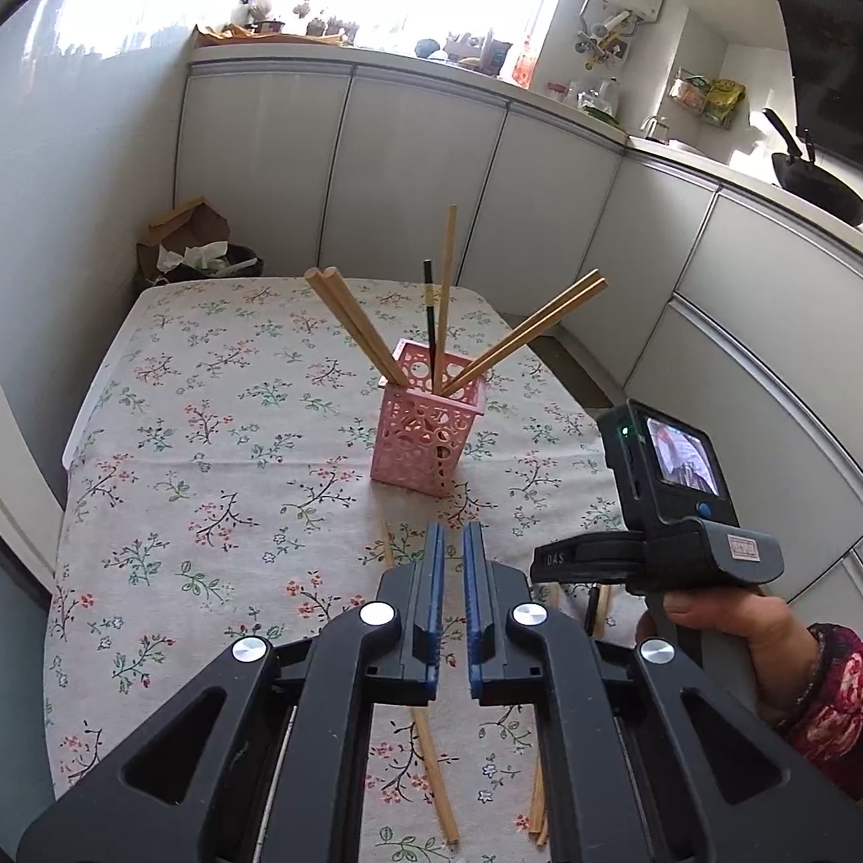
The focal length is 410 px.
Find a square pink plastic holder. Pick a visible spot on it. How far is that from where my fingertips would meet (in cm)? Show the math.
Where the fingertips would meet: at (456, 543), depth ≈ 13.1 cm
Square pink plastic holder: at (421, 433), depth ≈ 31.1 cm
Ahead = object depth - fingertip depth = 31.1 - 13.1 = 18.0 cm
Right of the fingertips ≈ -2.7 cm
Down from the fingertips ≈ -3.7 cm
Straight-line distance = √(ahead² + right² + down²) = √(18.0² + (-2.7)² + (-3.7)²) = 18.6 cm
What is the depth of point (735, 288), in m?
0.727
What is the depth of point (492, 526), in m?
0.344
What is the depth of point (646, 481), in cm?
19.0
